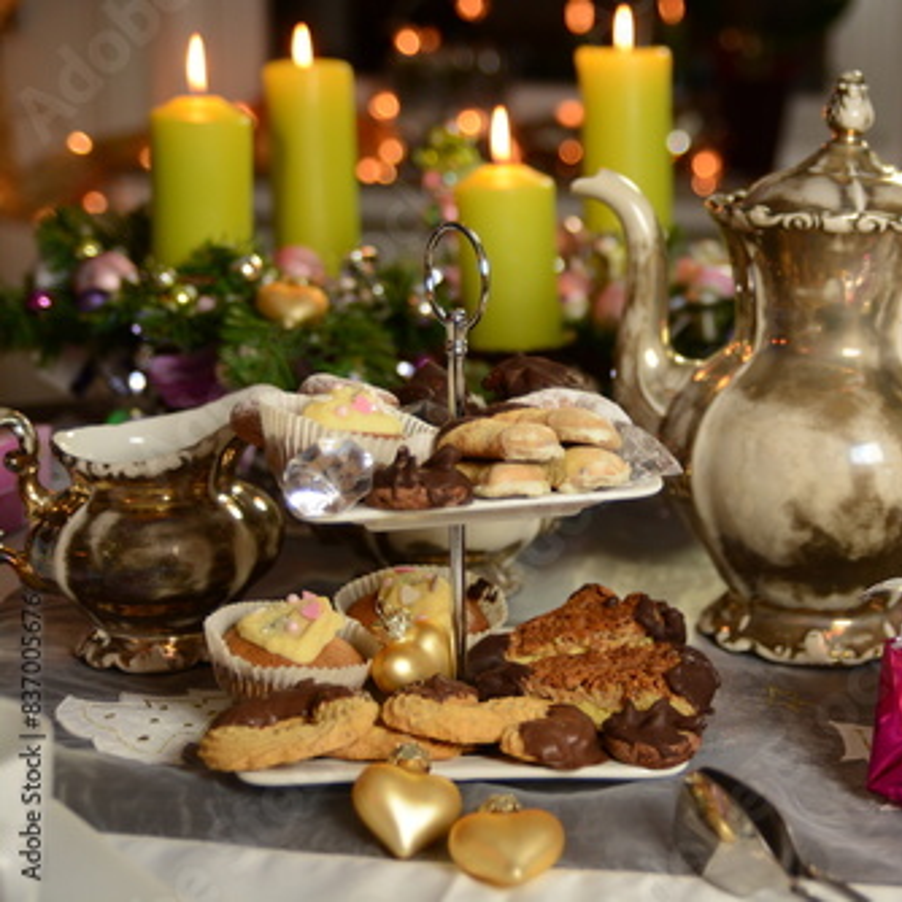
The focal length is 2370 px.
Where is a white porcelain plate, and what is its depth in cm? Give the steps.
Location: (449, 771)
Edge pixels: (239, 776), (681, 771)
Apparent size = √((681 − 239)² + (776 − 771)²) = 442 px
Actual size ≈ 16.9 cm
Distance = focal length × actual size ÷ apparent size = 2370 × 16.9 ÷ 442 = 90.6 cm
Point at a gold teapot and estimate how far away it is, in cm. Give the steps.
Location: (833, 387)
Edge pixels: (779, 657), (865, 85)
Apparent size = √((865 − 779)² + (657 − 85)²) = 578 px
Actual size ≈ 25.4 cm
Distance = focal length × actual size ÷ apparent size = 2370 × 25.4 ÷ 578 = 104.1 cm
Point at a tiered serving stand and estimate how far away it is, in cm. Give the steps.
Location: (457, 411)
Edge pixels: (457, 222), (457, 671)
Apparent size = 671 − 222 = 449 px
Actual size ≈ 17.8 cm
Distance = focal length × actual size ÷ apparent size = 2370 × 17.8 ÷ 449 = 94.0 cm
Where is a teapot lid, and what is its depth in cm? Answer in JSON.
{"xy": [841, 184], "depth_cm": 103.8}
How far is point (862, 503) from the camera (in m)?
1.02
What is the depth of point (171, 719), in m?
0.97
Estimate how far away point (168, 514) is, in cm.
100.9
